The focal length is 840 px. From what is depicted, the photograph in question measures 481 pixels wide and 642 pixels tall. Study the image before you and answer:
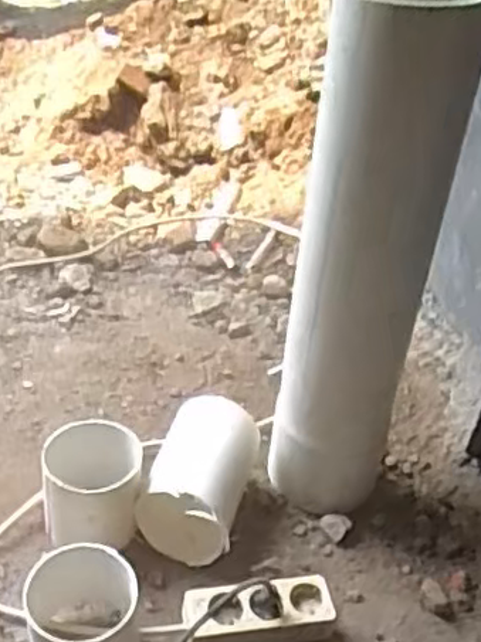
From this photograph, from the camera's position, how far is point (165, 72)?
1.92 meters

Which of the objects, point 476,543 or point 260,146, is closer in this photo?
point 476,543

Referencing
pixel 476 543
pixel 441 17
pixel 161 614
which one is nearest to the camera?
pixel 441 17

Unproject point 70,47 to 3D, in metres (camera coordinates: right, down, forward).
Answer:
(-0.431, -0.690, 2.111)

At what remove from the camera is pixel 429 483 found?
117.1 centimetres

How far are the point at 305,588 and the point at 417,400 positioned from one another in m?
0.43

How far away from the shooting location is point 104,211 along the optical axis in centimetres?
175.7

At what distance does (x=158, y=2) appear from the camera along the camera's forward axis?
2.10m

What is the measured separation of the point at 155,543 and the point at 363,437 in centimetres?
28.9

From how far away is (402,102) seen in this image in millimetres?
770

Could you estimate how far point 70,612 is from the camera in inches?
36.01

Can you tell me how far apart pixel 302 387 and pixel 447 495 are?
0.914 feet

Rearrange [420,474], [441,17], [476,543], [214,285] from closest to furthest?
[441,17], [476,543], [420,474], [214,285]

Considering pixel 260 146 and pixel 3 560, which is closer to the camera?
pixel 3 560

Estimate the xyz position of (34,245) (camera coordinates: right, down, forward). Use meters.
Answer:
(-0.385, -0.141, 1.553)

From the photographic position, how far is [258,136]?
1.86 meters

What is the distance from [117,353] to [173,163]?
0.69 m

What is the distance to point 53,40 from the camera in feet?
7.02

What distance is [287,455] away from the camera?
1091mm

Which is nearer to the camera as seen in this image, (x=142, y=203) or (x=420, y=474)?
(x=420, y=474)

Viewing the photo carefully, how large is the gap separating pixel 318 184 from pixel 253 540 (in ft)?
1.59

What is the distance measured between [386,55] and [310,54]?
116.6 cm

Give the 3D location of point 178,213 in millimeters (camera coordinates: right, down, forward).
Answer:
(-135, -231, 1801)
